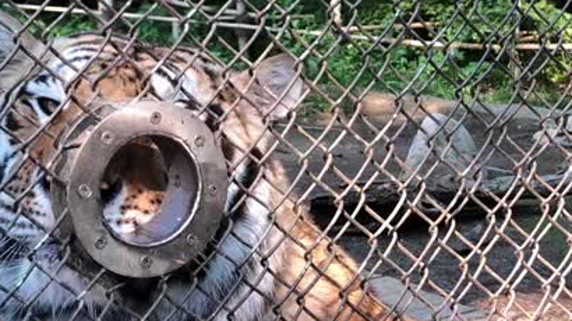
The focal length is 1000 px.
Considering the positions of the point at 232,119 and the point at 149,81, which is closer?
the point at 149,81

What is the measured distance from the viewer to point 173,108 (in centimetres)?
195

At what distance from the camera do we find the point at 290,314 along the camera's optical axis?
8.26ft

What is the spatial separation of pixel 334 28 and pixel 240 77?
1.73 ft

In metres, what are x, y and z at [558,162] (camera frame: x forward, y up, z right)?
(9.33, -0.02, 2.57)

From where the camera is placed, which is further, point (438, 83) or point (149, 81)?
point (438, 83)

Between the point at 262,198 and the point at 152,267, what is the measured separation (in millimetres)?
570

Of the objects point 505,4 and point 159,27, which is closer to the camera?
point 505,4

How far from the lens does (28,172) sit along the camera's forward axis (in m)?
2.30

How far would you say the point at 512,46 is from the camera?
276 centimetres

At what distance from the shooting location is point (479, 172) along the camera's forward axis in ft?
7.69

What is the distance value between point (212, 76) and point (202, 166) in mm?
566

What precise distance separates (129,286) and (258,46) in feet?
41.2

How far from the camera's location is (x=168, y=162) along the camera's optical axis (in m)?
2.03

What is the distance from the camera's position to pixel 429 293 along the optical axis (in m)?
4.86

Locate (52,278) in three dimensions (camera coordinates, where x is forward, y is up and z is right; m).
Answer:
(1.88, -0.22, -0.43)

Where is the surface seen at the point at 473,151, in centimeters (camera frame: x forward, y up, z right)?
(886, 8, 167)

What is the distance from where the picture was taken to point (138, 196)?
86.0 inches

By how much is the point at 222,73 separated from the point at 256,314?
69 centimetres

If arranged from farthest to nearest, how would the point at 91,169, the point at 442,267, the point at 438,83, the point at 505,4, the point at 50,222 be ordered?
the point at 438,83
the point at 505,4
the point at 442,267
the point at 50,222
the point at 91,169

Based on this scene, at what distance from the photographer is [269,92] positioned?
2343mm

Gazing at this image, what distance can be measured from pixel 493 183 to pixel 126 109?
5.54 m

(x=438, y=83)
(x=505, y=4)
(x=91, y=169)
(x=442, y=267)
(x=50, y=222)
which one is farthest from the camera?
(x=438, y=83)
